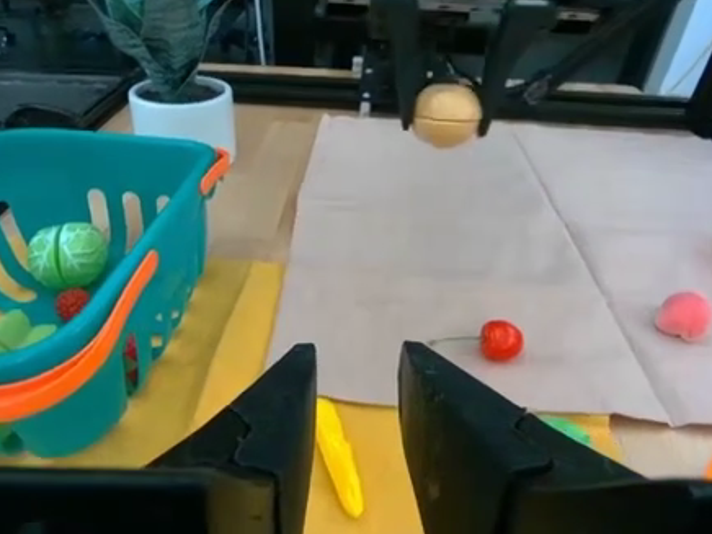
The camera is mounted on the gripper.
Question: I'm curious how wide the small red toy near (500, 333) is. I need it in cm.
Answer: 2.4

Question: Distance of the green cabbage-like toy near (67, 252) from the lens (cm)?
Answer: 34.6

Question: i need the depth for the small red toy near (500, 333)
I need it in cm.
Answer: 31.5

